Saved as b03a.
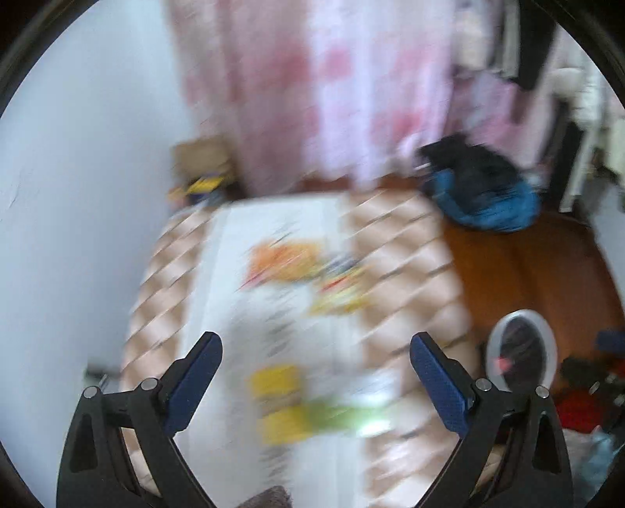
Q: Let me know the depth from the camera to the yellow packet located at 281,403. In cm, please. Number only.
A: 26.3
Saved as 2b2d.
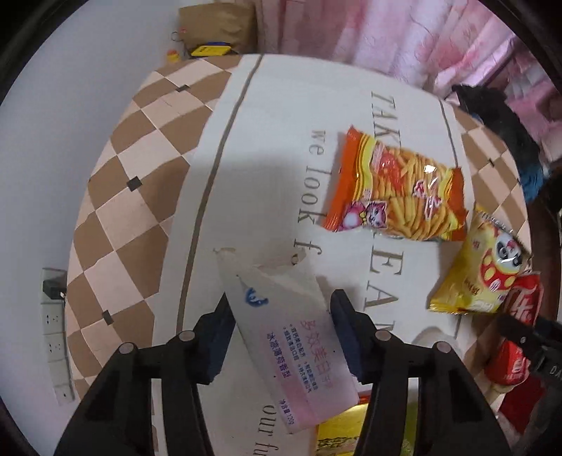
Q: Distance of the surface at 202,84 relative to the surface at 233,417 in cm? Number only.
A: 30.1
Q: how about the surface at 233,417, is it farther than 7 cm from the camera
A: Yep.
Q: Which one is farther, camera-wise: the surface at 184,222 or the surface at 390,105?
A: surface at 390,105
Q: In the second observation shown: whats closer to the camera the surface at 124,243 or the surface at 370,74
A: surface at 124,243
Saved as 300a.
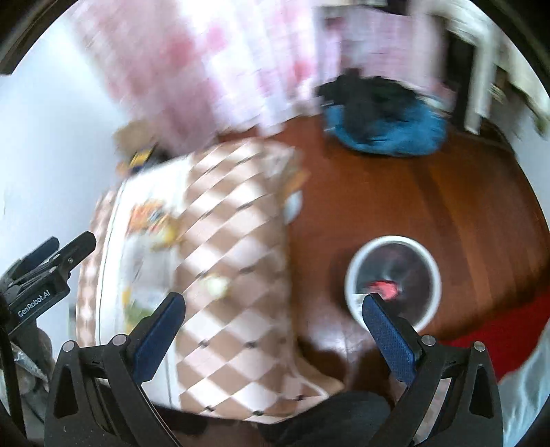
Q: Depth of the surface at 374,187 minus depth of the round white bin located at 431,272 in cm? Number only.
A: 42.5
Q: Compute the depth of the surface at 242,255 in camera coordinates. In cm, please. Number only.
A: 34.6
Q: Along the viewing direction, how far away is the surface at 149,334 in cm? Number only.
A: 6.8
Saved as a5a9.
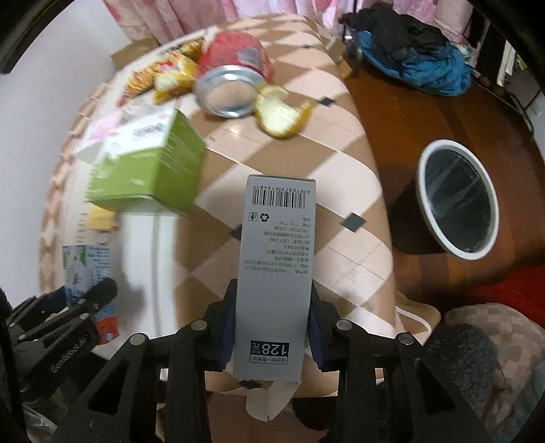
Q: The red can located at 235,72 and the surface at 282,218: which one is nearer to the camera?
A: surface at 282,218
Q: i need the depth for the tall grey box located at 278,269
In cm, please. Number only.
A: 10.5
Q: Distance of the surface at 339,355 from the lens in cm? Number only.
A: 6.8
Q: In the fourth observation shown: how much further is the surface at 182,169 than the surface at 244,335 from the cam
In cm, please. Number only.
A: 4.2
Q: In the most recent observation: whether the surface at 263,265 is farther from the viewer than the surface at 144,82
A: Nope.
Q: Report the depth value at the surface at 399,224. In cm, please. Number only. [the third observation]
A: 75.5
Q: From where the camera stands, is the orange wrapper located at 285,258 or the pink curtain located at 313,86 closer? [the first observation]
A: orange wrapper
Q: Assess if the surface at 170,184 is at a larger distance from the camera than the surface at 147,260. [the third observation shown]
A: Yep.
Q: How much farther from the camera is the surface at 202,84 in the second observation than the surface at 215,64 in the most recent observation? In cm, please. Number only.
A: 3.9
